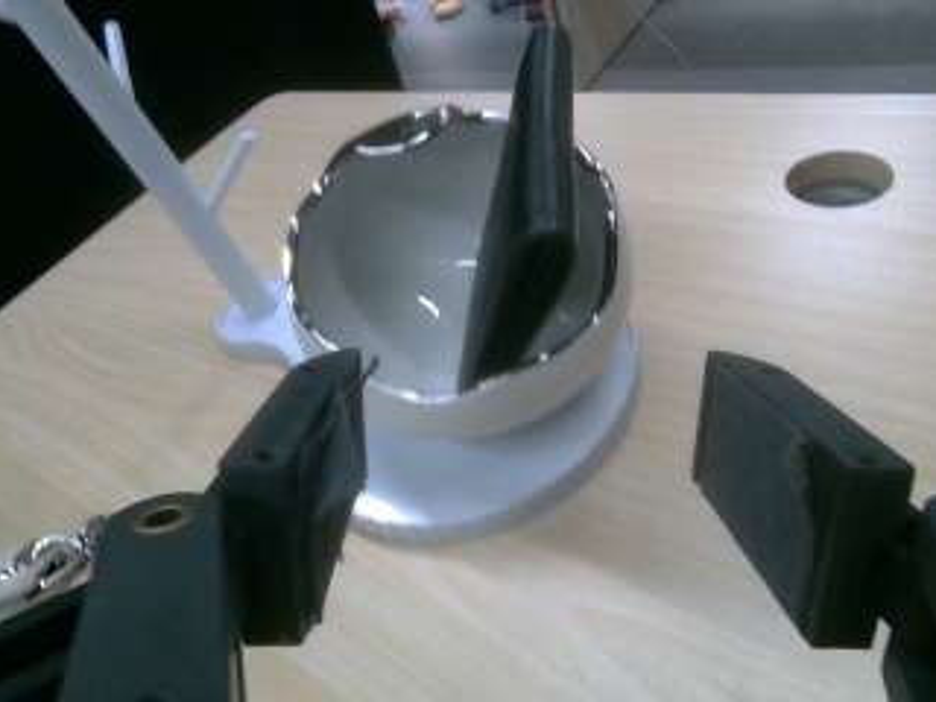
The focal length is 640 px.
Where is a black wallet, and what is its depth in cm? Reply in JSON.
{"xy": [527, 206], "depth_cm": 16.8}
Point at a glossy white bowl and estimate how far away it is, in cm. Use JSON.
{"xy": [498, 402], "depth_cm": 21.7}
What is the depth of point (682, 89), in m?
1.661
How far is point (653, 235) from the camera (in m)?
0.345
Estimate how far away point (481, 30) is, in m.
2.300
